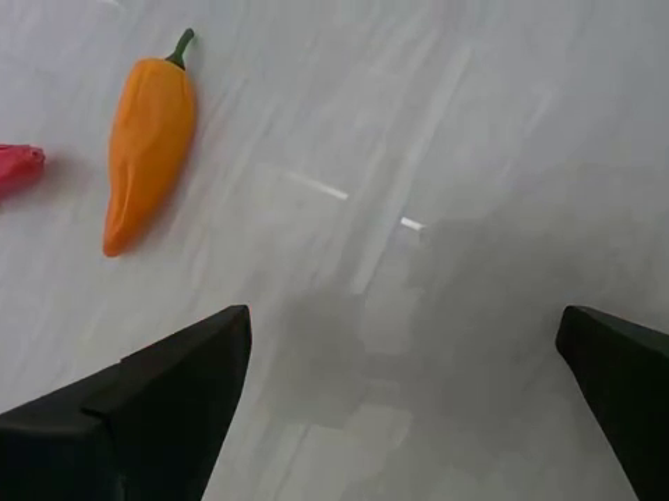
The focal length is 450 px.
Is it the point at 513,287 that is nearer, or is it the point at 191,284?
the point at 513,287

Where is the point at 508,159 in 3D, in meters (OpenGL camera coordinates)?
(0.044, 0.023, -0.110)

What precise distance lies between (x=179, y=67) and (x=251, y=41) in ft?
0.071

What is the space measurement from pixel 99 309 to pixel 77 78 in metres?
0.071

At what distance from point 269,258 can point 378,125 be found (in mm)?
46

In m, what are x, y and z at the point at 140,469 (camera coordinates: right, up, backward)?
(-0.029, -0.033, -0.069)

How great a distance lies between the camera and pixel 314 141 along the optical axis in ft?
0.405

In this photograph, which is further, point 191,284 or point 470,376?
point 191,284

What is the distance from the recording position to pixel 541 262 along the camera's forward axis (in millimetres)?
107

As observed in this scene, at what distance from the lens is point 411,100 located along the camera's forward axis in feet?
0.384

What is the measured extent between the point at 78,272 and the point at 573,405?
0.471 ft

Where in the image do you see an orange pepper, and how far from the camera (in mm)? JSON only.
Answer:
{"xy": [148, 138], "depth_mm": 125}

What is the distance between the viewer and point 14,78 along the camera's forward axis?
0.150 metres

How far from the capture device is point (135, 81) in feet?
0.409

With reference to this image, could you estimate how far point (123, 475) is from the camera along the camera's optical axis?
65mm

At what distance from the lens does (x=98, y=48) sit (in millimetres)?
142

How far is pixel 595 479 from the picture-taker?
4.04 inches
